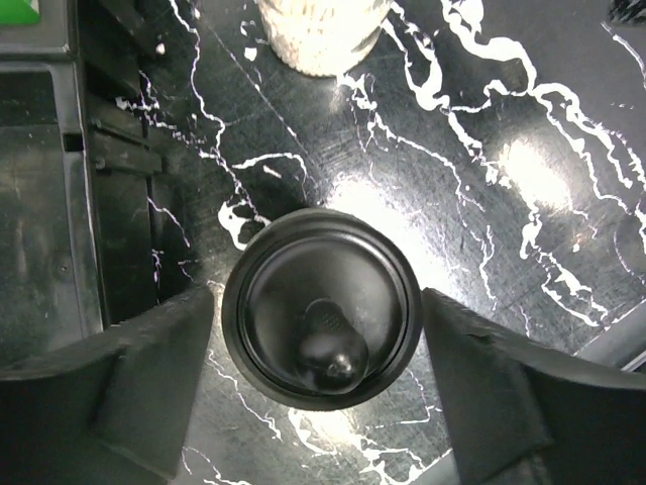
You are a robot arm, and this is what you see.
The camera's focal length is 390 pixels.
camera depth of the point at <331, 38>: 16.8 cm.
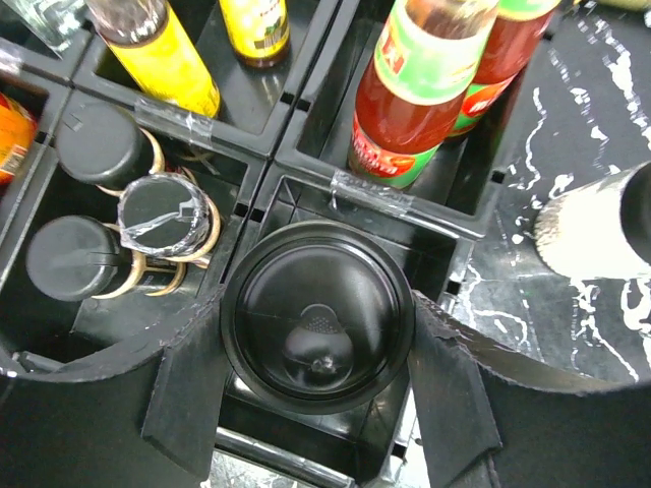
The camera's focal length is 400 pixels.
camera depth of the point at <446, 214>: 20.7 cm.
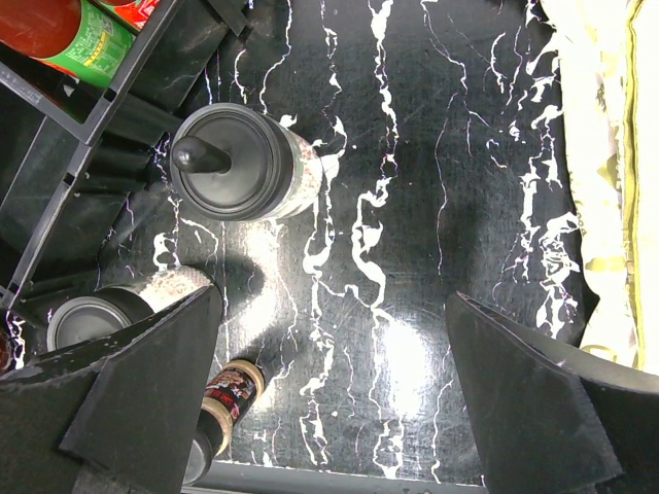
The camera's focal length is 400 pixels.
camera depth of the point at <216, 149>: 18.7 cm.
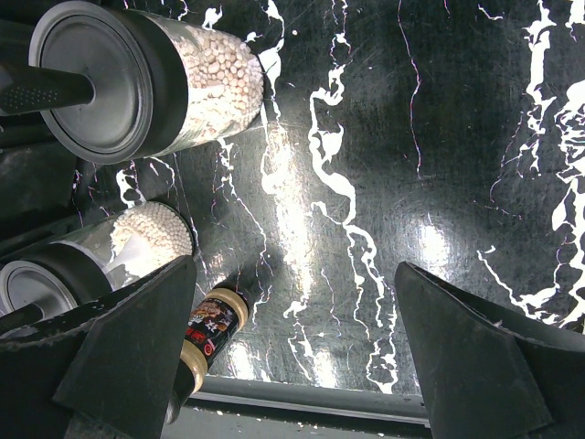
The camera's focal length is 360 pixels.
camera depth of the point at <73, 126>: 14.8 cm.
